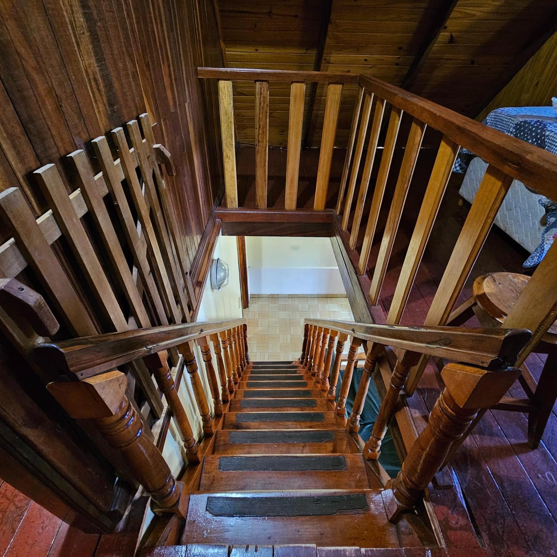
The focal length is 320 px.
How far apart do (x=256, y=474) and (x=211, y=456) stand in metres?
0.20

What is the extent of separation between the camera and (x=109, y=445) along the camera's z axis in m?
0.80

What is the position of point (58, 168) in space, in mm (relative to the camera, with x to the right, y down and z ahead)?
(-527, -263, 757)

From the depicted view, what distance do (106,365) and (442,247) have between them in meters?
2.31

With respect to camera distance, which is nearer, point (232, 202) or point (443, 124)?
point (443, 124)

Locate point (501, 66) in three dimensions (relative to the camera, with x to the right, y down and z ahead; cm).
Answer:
(219, -208, 311)

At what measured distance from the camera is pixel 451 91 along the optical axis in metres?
3.38

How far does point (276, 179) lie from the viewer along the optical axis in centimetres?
320

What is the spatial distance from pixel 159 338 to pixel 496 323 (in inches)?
42.6

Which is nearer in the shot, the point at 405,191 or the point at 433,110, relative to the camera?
the point at 433,110

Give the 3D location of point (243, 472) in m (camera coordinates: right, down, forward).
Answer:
(-0.14, 0.78, 1.28)

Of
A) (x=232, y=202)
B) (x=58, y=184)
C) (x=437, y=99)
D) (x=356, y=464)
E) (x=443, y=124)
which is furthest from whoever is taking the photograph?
(x=437, y=99)

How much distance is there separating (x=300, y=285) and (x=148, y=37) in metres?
4.85

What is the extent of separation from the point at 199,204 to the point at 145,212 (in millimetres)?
1059

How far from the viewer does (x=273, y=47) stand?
9.29 ft

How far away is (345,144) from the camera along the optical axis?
4008 mm

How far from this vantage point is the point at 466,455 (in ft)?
3.87

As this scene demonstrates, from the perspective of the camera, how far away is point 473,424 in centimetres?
93

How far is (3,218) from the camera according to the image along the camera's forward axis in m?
0.56

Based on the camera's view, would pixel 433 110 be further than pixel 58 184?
Yes

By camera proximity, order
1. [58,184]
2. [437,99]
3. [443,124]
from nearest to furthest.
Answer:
[58,184]
[443,124]
[437,99]

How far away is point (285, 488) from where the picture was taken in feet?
4.01

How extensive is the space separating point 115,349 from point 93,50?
0.82m
